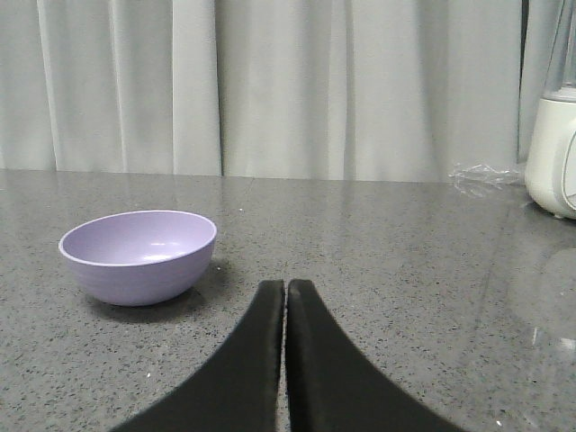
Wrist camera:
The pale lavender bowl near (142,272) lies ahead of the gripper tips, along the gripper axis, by 0.205 m.
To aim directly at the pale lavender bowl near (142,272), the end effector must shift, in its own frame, down.
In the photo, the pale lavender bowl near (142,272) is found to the left of the gripper.
